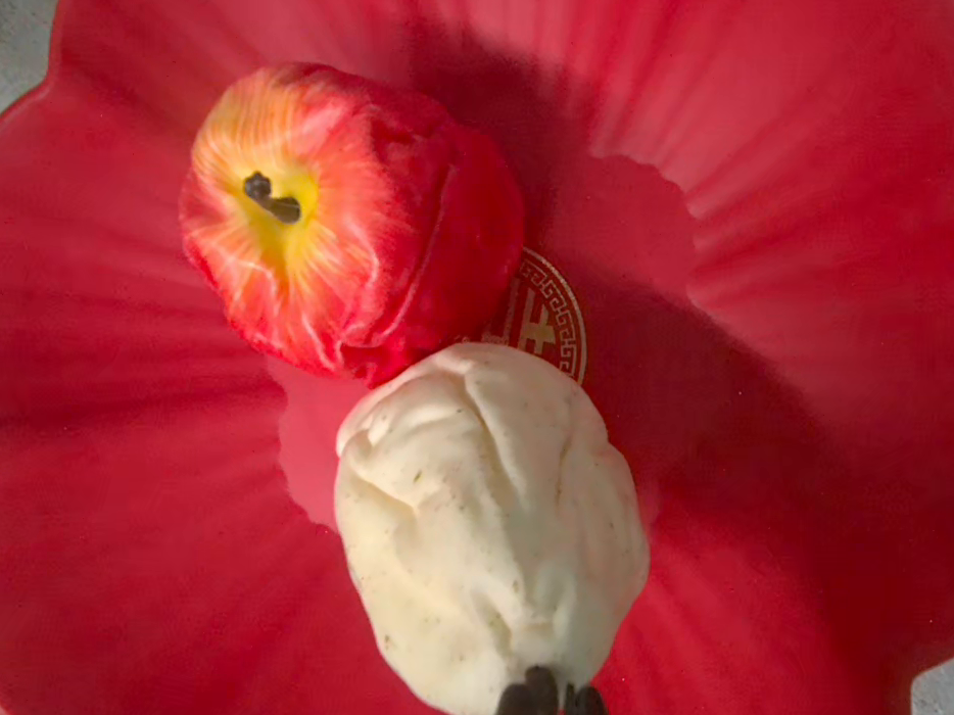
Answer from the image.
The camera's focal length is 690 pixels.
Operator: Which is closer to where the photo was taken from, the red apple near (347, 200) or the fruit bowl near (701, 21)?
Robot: the red apple
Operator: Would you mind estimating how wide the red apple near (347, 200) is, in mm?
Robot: roughly 72 millimetres
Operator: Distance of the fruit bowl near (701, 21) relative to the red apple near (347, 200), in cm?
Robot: roughly 9.3 centimetres
